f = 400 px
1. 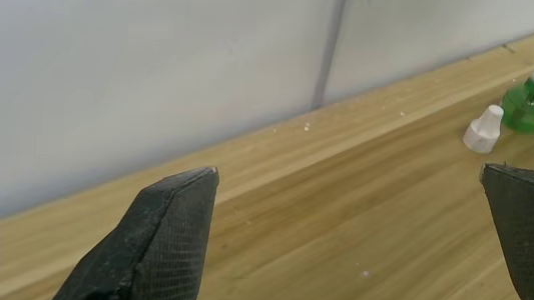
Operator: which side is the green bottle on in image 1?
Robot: Right
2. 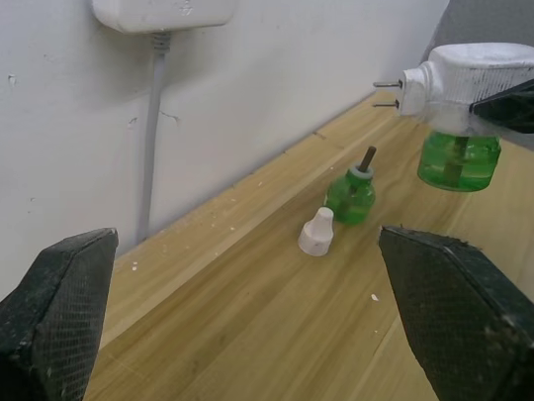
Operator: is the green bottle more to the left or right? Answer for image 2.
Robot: Right
